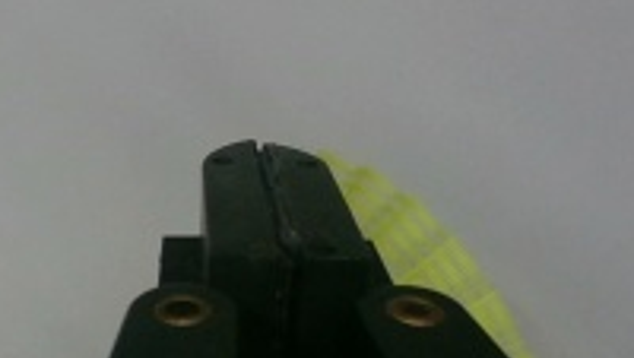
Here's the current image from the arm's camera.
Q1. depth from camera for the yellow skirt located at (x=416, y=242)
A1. 18 centimetres

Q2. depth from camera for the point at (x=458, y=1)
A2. 22 centimetres

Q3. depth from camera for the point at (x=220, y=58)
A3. 20 centimetres

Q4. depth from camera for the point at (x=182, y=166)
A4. 19 centimetres

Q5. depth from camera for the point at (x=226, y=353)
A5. 7 centimetres

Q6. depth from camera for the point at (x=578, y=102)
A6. 21 centimetres

